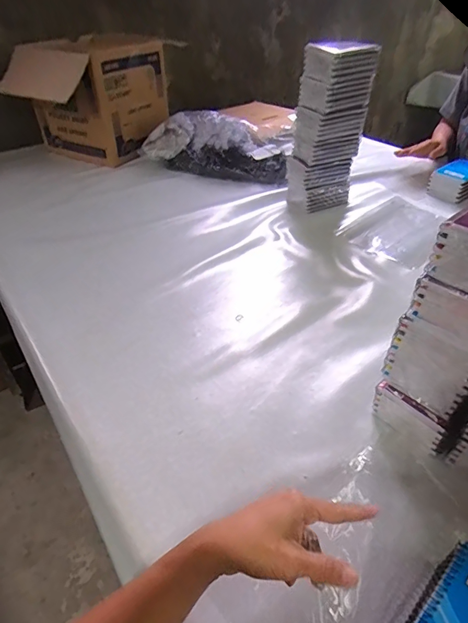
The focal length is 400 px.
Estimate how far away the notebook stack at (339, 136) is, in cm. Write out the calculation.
Opposite edges: (343, 41), (315, 212)
Physical span ≈ 40.4 cm
Apparent span = √((343 − 315)² + (212 − 41)²) = 173 px
Depth = focal length × physical span ÷ apparent span = 400 × 40.4 ÷ 173 = 93.4 cm
